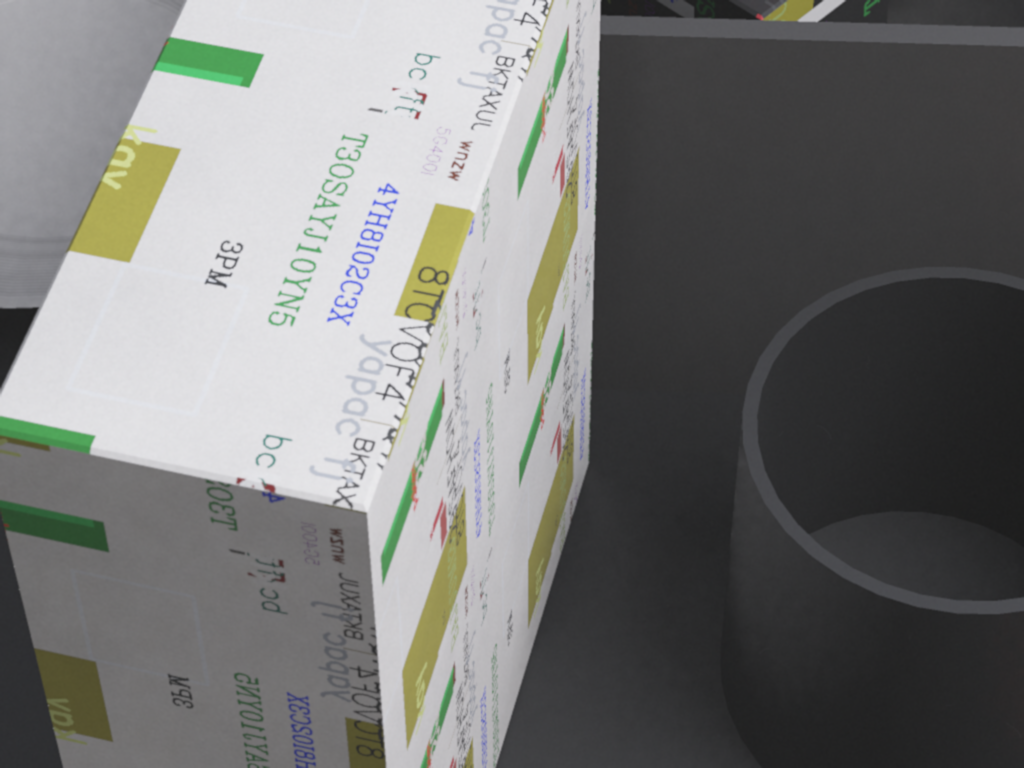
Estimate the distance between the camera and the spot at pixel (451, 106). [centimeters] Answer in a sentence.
I'd say 50 centimeters.
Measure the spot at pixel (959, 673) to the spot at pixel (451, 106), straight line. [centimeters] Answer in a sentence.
I get 16 centimeters.
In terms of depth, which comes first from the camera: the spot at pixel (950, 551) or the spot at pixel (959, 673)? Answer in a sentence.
The spot at pixel (959, 673) is the nearer one.
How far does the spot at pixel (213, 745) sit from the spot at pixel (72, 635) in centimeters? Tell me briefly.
4 centimeters
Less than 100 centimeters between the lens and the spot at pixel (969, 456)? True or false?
True
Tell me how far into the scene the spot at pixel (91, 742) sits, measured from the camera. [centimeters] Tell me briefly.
Somewhere near 53 centimeters.
